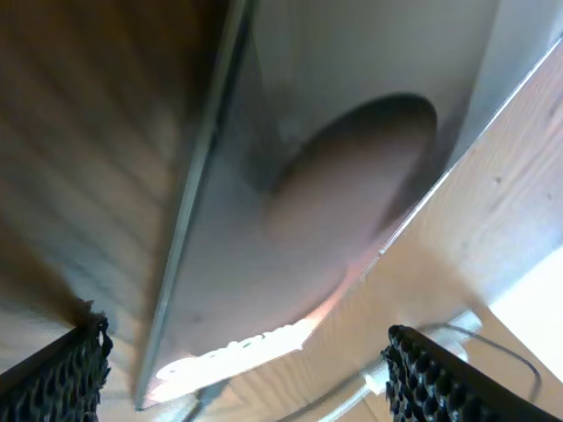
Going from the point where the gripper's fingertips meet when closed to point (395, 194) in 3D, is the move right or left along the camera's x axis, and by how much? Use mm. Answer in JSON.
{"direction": "right", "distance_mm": 46}

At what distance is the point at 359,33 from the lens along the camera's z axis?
68 mm

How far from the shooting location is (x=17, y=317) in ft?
0.249

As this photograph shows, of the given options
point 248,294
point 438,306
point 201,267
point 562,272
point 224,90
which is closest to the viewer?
point 224,90

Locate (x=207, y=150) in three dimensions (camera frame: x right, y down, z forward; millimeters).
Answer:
(-14, -11, 70)

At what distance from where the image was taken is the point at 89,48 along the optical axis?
46 mm

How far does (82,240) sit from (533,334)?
112.1 centimetres

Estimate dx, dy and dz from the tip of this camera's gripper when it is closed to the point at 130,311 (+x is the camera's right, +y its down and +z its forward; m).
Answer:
(-0.031, -0.007, 0.003)

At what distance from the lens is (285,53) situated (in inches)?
2.47

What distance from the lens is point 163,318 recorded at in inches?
4.30

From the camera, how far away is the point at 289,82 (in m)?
0.068

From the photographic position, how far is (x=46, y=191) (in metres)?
0.058

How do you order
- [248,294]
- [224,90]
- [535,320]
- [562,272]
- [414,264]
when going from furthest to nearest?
[535,320], [562,272], [414,264], [248,294], [224,90]

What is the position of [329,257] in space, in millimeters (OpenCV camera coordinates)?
(16, 16, 137)

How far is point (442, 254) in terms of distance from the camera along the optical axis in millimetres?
252

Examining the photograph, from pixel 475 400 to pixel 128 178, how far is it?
69 mm

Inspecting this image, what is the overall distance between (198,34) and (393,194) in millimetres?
90

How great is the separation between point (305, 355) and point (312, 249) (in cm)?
16.5

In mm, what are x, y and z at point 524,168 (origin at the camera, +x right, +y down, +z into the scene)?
(121, -21, 200)

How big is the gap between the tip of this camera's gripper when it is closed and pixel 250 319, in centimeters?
5.0

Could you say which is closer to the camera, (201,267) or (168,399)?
(201,267)

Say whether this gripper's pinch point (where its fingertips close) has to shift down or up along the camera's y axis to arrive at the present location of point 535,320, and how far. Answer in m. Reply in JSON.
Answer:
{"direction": "down", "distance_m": 0.215}

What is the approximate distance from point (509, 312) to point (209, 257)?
3.548 feet

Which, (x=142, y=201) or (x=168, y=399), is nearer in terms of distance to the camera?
(x=142, y=201)

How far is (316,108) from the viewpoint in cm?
7.7

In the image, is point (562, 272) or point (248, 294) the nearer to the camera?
point (248, 294)

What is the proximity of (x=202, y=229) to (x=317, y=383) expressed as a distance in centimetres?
36.1
